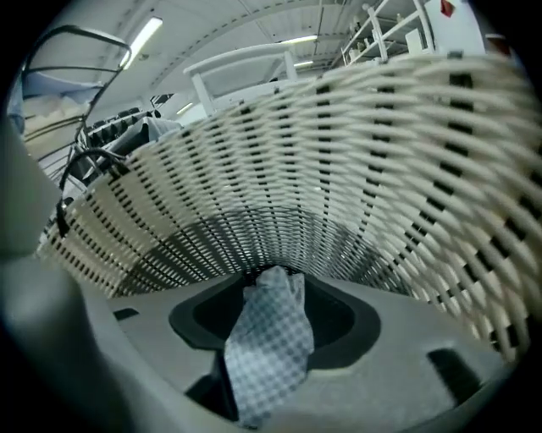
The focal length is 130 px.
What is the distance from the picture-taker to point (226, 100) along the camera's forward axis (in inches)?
21.52
